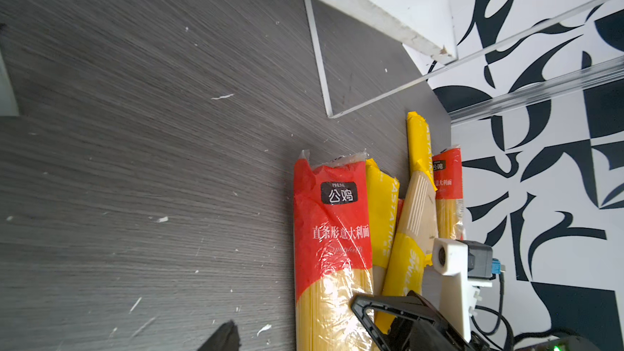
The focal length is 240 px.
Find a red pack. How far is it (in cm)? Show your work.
Location: (331, 209)
Opposite edges: (295, 288), (371, 287)
Apparent size = √((371 − 295)² + (288 − 287)²) = 76 px
Actual size ≈ 7.9 cm
Depth = focal length × actual size / apparent size = 240 × 7.9 / 76 = 24.9 cm
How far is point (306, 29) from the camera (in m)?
0.32
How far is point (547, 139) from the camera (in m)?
0.64
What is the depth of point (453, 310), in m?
0.24
